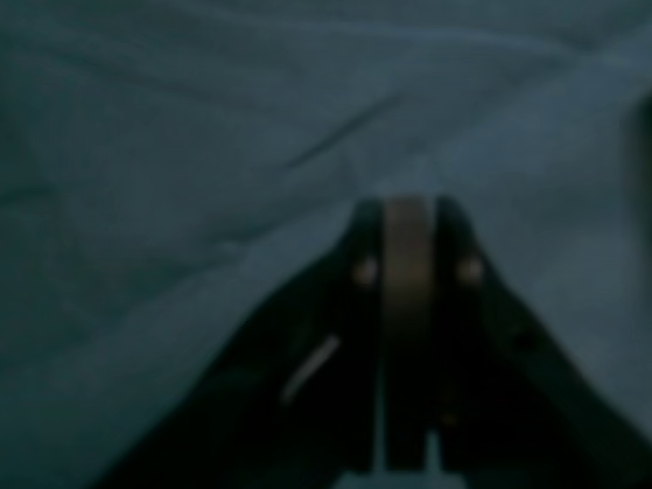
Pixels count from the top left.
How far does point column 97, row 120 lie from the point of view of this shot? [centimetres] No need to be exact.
17 centimetres

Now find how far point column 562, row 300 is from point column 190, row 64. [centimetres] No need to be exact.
11 centimetres

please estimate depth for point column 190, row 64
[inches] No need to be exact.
7 inches

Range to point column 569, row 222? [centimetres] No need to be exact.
16 centimetres

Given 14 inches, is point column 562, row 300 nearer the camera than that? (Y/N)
Y

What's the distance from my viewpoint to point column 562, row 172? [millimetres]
162 millimetres

